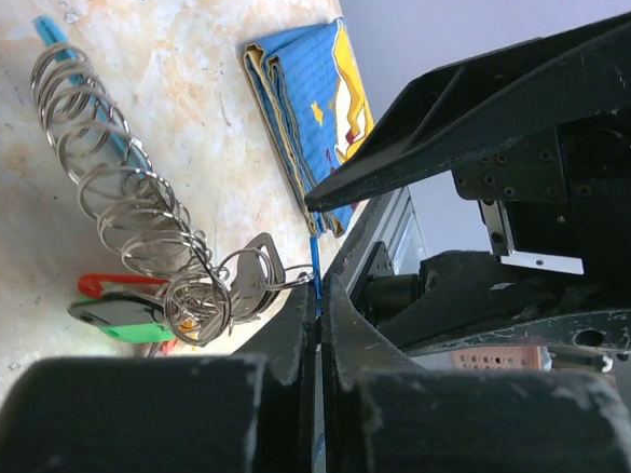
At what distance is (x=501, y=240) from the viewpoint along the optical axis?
0.190 metres

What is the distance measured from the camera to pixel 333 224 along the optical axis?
0.418 metres

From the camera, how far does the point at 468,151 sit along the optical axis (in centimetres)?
13.0

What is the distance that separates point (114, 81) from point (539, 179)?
22.4 centimetres

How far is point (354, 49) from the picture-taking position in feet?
2.198

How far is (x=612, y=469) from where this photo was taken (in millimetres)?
29

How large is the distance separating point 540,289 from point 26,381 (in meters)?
0.168

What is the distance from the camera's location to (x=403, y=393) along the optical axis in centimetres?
3.2

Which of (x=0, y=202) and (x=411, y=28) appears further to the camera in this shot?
(x=411, y=28)

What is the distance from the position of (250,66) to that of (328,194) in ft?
0.839

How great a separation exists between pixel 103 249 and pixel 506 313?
193 mm

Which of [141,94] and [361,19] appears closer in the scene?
[141,94]

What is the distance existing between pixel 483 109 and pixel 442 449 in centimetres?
11.6

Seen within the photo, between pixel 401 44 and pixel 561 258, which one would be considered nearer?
pixel 561 258

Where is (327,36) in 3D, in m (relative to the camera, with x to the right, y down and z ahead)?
(0.013, -0.225, 0.469)

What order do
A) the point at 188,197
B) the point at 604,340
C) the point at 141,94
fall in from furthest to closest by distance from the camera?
the point at 188,197 > the point at 141,94 > the point at 604,340

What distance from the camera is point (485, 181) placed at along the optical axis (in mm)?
177

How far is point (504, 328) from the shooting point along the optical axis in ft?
0.495

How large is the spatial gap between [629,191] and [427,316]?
83 millimetres

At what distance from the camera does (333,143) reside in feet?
1.543

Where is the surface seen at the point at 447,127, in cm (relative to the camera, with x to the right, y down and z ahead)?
(4.1, -3.4, 13.0)

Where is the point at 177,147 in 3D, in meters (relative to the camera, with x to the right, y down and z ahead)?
(-0.090, -0.058, 0.274)

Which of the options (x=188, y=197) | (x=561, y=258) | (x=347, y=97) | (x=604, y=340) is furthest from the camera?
(x=347, y=97)
